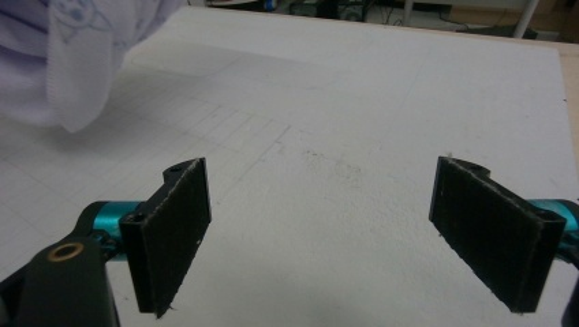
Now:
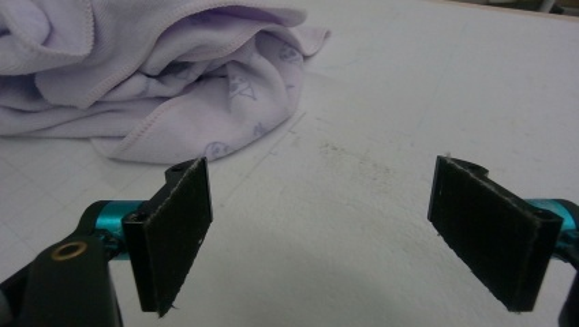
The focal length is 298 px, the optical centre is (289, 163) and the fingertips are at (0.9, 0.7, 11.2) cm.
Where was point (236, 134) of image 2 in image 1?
[229, 143]
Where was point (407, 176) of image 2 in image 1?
[376, 174]
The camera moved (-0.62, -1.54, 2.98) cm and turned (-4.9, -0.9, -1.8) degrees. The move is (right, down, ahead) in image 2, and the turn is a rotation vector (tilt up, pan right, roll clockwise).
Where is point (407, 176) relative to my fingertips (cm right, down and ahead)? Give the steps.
In image 1: (376, 174)
Lens distortion: small
Without the rotation = (376, 174) rotated by (4.9, 0.9, 1.8) degrees = (381, 151)
Parallax in x = 381 - 407 = -26 px
Pixels from centre = 381 - 289 = 92 px
Depth = (focal length * move right - pixels from centre * move ahead) / parallax = (298 * (-0.62) - 92 * 2.98) / (-26) = (-184.76 - 274.16) / (-26) = -458.92 / (-26) = 17.7 cm
Right of the camera = (x - centre x) * depth / focal length = (407 - 289) * 17.7 / 298 = 7.0 cm
Down from the camera = (y - centre y) * depth / focal length = (176 - 163) * 17.7 / 298 = 0.8 cm
From the fingertips = (right, down, depth) - fingertips = (7.0, 0.8, 17.7) - (0.9, 0.7, 11.2) = (6.1, 0.1, 6.5) cm
Between the fingers? no
